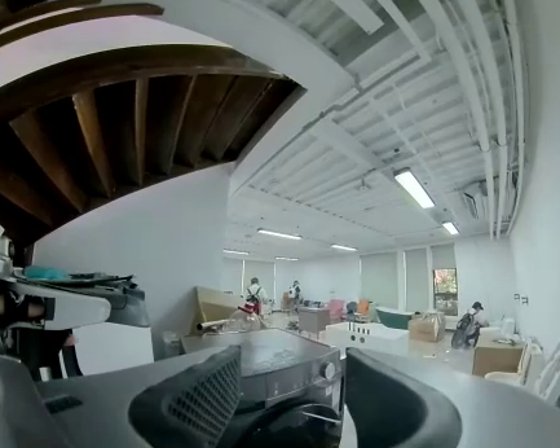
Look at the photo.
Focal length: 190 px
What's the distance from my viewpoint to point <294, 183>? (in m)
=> Approx. 2.860 meters.
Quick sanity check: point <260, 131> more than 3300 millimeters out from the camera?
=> No.
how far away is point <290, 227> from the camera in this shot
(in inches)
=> Approx. 189.7 inches.
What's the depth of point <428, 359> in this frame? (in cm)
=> Approx. 239.6 centimeters.
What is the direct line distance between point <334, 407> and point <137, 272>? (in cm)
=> Approx. 175.3 centimeters.
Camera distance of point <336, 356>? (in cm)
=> Approx. 66.9 centimeters.
